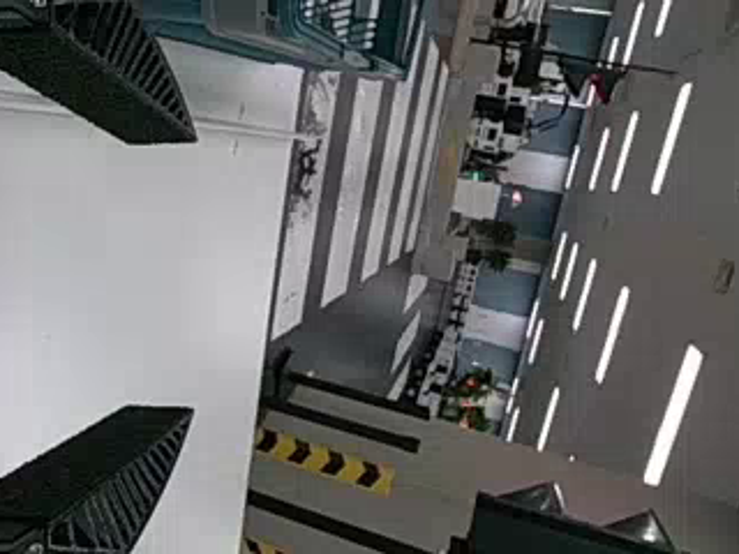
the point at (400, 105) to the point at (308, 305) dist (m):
2.01
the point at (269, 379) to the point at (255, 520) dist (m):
0.77
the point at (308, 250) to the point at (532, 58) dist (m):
7.92
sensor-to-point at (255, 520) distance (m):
2.71
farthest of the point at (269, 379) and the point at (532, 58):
point at (532, 58)
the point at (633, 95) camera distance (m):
8.22
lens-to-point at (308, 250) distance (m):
2.92
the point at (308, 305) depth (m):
3.15
